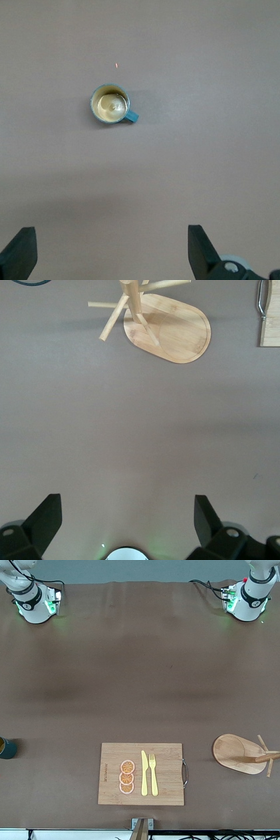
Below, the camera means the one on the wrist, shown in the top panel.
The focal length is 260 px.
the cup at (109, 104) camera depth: 61.3 centimeters
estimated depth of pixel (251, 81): 63.4 centimeters
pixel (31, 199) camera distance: 62.0 centimeters
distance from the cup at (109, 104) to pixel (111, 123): 5.2 centimeters
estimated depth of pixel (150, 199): 63.0 centimeters
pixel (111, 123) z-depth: 58.9 centimeters
